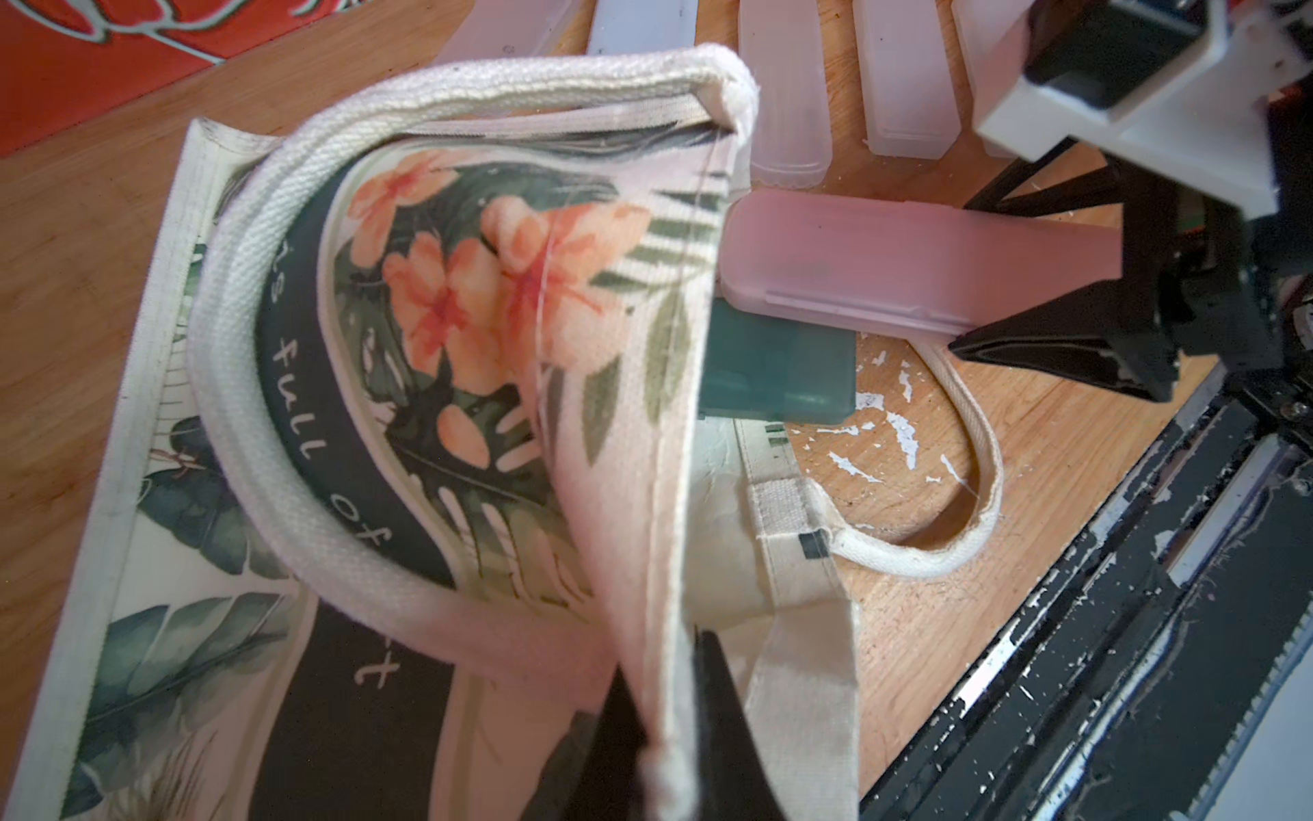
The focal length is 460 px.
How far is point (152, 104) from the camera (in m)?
0.392
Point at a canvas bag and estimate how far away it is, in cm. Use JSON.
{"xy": [677, 87], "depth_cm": 12.2}
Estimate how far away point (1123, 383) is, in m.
0.200
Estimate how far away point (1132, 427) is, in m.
0.327
